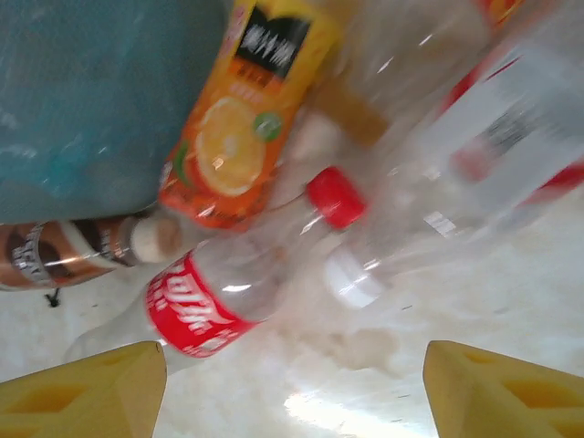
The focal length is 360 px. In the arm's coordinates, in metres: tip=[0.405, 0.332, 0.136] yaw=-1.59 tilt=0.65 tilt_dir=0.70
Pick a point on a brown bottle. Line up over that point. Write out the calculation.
Brown bottle: pixel (46, 255)
Spot straight below the gripper: (373, 301)
Offset right in the image ≈ -0.227 m
Offset up in the image ≈ 0.016 m
Image right, in the arm's axes = (cos(yaw), sin(yaw)) = (cos(-1.59), sin(-1.59)) = (-0.019, -1.000)
Image up, in the arm's axes = (-sin(yaw), cos(yaw)) = (1.000, -0.019)
Move = offset right × image right + offset up × image up = -0.227 × (-0.019, -1.000) + 0.016 × (1.000, -0.019) = (0.020, 0.227) m
Target = tip + move = (0.405, 0.332) + (0.020, 0.227) = (0.425, 0.559) m
Distance to move = √(0.020² + 0.227²) = 0.228 m
Lined up before moving (within 0.02 m)? 0.228 ≥ 0.02, so no
